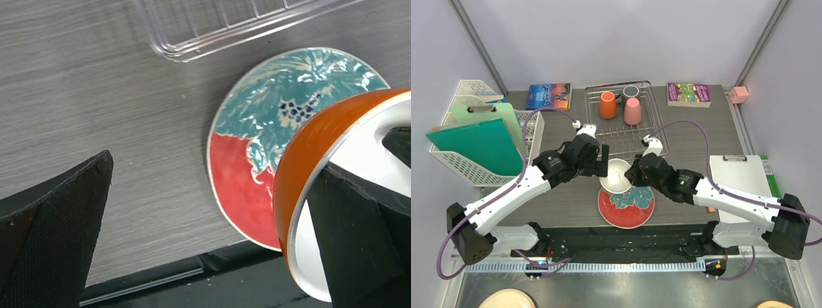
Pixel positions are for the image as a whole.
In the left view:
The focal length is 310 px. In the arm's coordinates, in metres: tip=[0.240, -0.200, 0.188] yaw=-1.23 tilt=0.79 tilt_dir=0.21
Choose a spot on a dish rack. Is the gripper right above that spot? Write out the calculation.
Dish rack: at (279, 18)
Where the gripper would land: (189, 122)
Gap right in the picture ≈ 0.092 m
Gap up in the picture ≈ 0.106 m
Picture right, in the arm's axes = (cos(yaw), sin(yaw)) = (cos(-1.23), sin(-1.23)) = (0.334, -0.942)
Picture up, in the arm's axes = (-sin(yaw), cos(yaw)) = (0.942, 0.334)
Move = gap right × picture right + gap up × picture up = 0.092 × (0.334, -0.942) + 0.106 × (0.942, 0.334) = (0.131, -0.051) m
Target = tip + move = (0.240, -0.200) + (0.131, -0.051) = (0.371, -0.251) m
Length of the move = √(0.131² + (-0.051)²) = 0.141 m
Lined up (within 0.02 m)? 0.141 ≥ 0.02, so no
